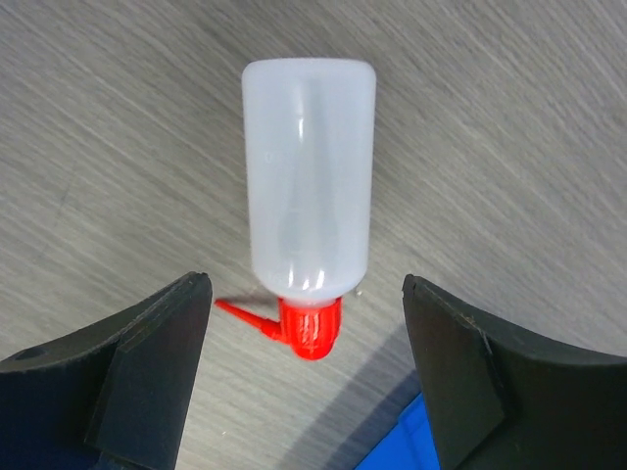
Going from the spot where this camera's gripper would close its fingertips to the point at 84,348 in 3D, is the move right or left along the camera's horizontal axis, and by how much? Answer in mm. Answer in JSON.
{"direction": "left", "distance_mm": 44}

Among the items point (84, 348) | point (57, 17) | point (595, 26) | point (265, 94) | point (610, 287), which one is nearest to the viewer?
point (84, 348)

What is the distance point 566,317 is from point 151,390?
27.3 cm

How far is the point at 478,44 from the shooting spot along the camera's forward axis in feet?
0.66

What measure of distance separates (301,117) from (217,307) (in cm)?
13.2

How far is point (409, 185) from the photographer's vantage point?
222mm

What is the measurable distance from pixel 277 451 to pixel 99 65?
0.869 feet

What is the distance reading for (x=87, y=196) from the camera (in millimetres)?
204

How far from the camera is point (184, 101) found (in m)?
0.20

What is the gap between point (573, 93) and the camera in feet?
0.71

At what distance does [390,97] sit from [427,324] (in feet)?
0.43

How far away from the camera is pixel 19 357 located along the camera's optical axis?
0.239 ft

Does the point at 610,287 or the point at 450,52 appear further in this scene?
the point at 610,287

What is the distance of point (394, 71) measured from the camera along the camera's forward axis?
0.20 metres

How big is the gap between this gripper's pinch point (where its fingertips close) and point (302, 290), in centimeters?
2.9

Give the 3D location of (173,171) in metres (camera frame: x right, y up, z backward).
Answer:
(-0.075, 0.035, -0.205)

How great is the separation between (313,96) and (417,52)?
0.278ft

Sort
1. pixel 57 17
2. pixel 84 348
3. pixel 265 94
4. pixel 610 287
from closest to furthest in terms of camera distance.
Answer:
1. pixel 84 348
2. pixel 265 94
3. pixel 57 17
4. pixel 610 287

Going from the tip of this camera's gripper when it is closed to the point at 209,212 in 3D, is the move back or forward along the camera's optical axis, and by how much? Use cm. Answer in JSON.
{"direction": "forward", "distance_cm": 6.5}

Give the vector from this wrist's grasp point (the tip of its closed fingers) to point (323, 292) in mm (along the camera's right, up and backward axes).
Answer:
(8, -7, -30)

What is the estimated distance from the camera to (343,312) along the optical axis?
24.3cm

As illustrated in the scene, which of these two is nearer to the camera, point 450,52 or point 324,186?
point 324,186

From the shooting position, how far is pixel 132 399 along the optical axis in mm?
87

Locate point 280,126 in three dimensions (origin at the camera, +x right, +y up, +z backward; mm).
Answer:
(-14, 44, -154)

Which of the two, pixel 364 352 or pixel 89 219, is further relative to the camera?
pixel 364 352

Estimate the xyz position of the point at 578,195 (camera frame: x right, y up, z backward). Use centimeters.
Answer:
(16.3, 2.6, -23.5)

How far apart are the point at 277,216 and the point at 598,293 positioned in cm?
23.4
